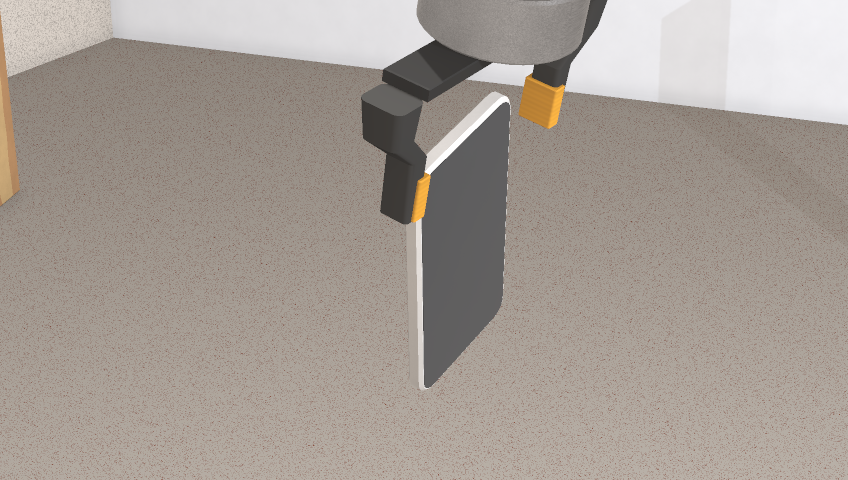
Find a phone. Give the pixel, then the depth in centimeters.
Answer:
(458,241), 70.1 centimeters

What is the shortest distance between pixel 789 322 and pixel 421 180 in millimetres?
1930

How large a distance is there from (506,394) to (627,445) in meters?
0.214

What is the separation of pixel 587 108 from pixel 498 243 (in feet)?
9.323

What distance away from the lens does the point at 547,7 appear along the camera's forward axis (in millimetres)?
612

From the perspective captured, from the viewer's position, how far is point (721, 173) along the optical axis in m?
3.130

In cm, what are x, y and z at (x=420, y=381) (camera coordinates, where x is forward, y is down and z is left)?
(73.7, 6.4, 0.2)

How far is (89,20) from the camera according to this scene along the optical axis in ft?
13.453

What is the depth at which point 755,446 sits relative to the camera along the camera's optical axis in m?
2.113

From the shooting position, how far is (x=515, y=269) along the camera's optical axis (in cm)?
268.9

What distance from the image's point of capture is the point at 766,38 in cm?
342.7

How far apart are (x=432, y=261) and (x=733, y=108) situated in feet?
9.572

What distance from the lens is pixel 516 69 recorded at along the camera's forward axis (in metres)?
3.713

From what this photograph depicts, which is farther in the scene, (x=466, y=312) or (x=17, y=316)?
(x=17, y=316)

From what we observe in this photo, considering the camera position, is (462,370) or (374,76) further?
(374,76)

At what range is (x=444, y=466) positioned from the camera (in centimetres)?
207.4

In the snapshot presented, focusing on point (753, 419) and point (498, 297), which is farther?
point (753, 419)

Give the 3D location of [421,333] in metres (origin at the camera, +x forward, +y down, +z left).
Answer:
(0.712, 0.041, 0.001)
